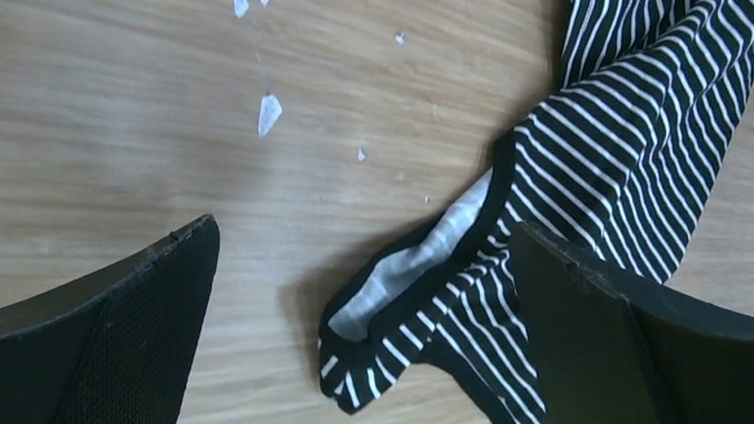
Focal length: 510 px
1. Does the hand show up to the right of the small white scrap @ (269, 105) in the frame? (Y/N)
Y.
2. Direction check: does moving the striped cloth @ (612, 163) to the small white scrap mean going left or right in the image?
Left.
